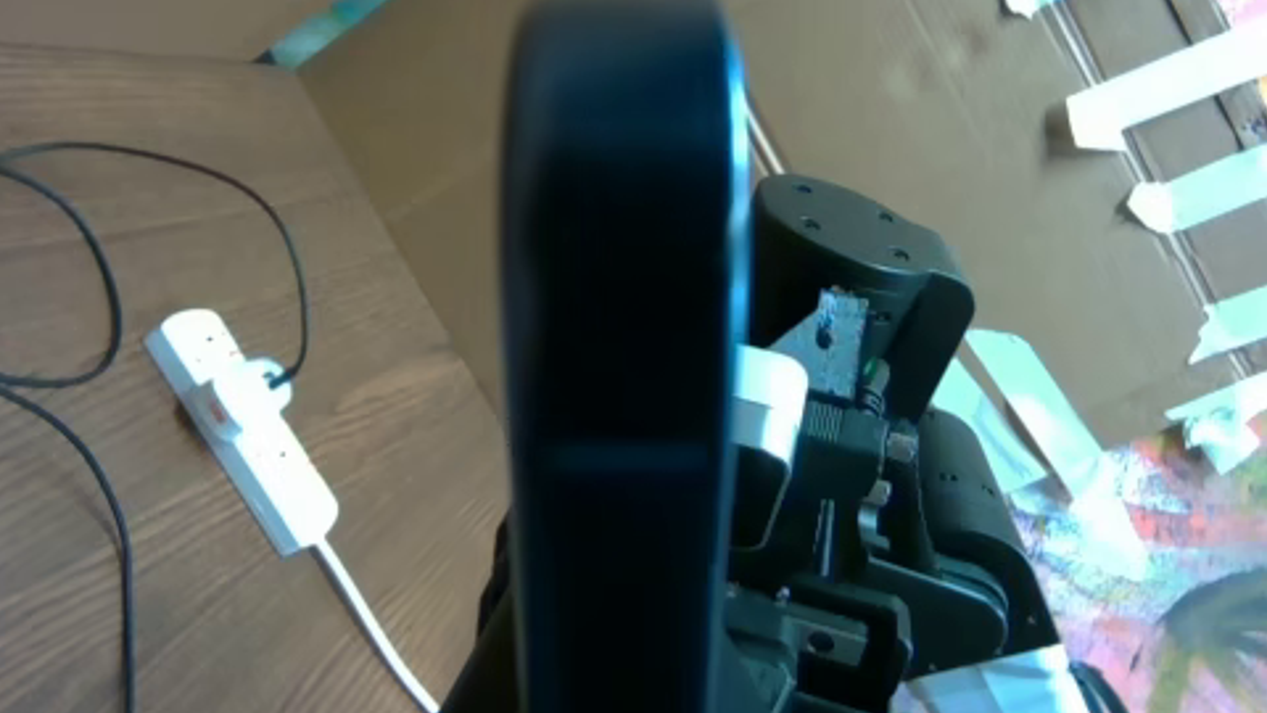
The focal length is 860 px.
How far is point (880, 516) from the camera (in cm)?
27.3
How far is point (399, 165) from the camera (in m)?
1.029
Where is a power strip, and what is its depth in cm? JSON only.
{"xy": [220, 381], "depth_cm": 63.6}
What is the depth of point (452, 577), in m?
0.841
